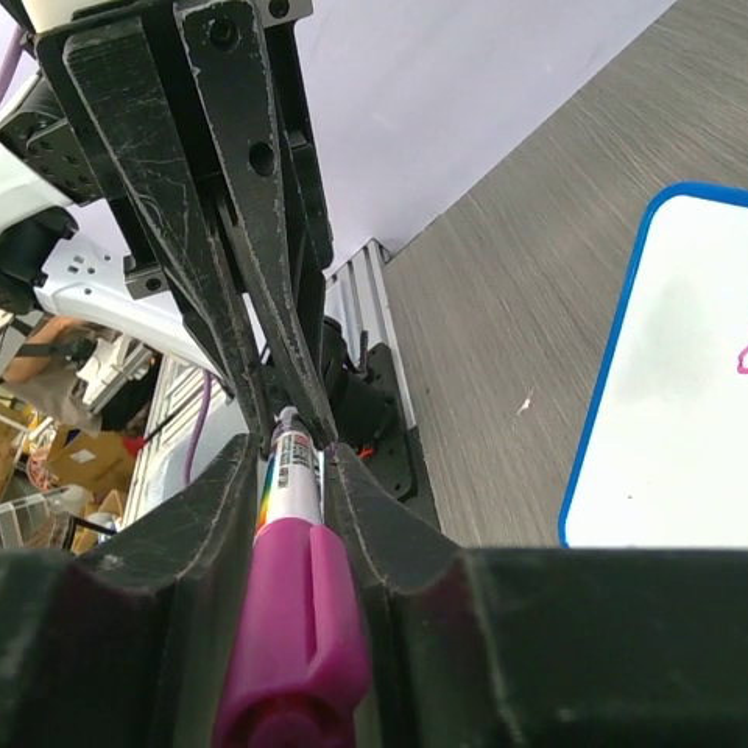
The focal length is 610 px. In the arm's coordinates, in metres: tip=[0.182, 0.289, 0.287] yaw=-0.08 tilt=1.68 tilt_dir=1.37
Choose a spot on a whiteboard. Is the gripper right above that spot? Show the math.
Whiteboard: at (688, 451)
Going straight down, the gripper lands at: (290, 449)
Error right in the image ≈ 0.055 m
Error up in the image ≈ 0.074 m
Image right, in the arm's axes = (cos(yaw), sin(yaw)) = (cos(-0.08), sin(-0.08)) = (0.997, -0.080)
Image up, in the arm's axes = (-sin(yaw), cos(yaw)) = (0.080, 0.997)
Move = error right × image right + error up × image up = 0.055 × (0.997, -0.080) + 0.074 × (0.080, 0.997) = (0.061, 0.069) m
New position = tip + move = (0.182, 0.289) + (0.061, 0.069) = (0.243, 0.358) m
Distance to move = √(0.061² + 0.069²) = 0.092 m
Lined up (within 0.02 m)? 0.092 ≥ 0.02, so no
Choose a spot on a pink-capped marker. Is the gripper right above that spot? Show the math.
Pink-capped marker: at (299, 669)
Going straight down, the gripper lands at: (290, 449)
Error right in the image ≈ 0.030 m
Error up in the image ≈ -0.070 m
Image right, in the arm's axes = (cos(yaw), sin(yaw)) = (cos(-0.08), sin(-0.08)) = (0.997, -0.080)
Image up, in the arm's axes = (-sin(yaw), cos(yaw)) = (0.080, 0.997)
Move = error right × image right + error up × image up = 0.030 × (0.997, -0.080) + (-0.070) × (0.080, 0.997) = (0.024, -0.072) m
New position = tip + move = (0.182, 0.289) + (0.024, -0.072) = (0.206, 0.217) m
Distance to move = √(0.024² + (-0.072)²) = 0.076 m
Lined up (within 0.02 m)? 0.076 ≥ 0.02, so no
